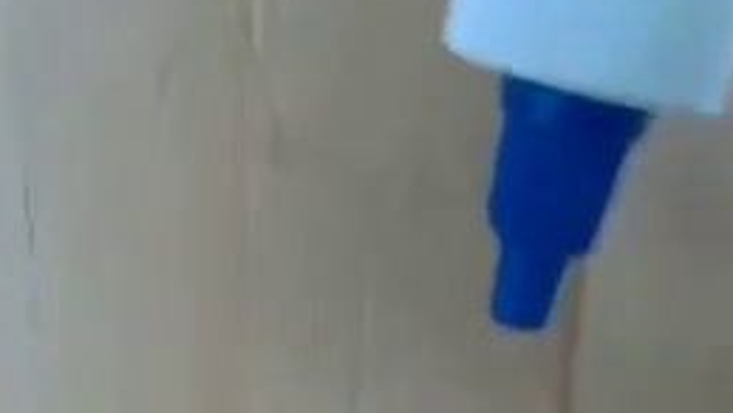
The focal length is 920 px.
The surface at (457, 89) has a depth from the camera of 10.9 centimetres.
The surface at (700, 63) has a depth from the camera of 7.5 centimetres.
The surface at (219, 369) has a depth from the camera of 12.4 centimetres.
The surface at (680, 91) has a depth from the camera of 7.6 centimetres.
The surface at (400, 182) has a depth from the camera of 11.2 centimetres.
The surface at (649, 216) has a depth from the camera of 10.5 centimetres.
